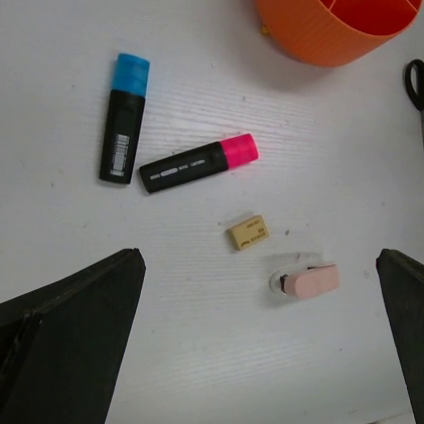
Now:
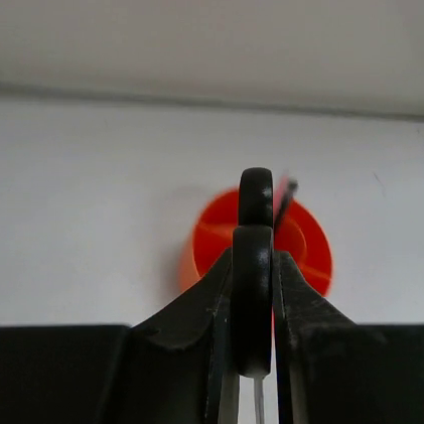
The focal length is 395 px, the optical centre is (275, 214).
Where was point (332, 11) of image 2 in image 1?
out of view
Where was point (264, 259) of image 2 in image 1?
moved
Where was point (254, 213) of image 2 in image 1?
moved
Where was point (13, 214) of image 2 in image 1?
out of view
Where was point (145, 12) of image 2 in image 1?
out of view
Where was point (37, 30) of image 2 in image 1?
out of view
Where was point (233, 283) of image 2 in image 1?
on the gripper
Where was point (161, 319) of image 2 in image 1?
on the gripper
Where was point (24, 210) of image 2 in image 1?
out of view
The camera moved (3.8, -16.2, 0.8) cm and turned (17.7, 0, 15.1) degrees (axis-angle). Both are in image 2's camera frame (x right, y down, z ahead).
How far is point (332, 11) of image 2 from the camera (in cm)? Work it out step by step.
Same point in image 1: out of view, so can't triangulate
Depth ≈ 48.7 cm
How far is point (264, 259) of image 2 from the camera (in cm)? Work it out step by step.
Same point in image 1: it moved, so can't triangulate
Depth ≈ 10.5 cm
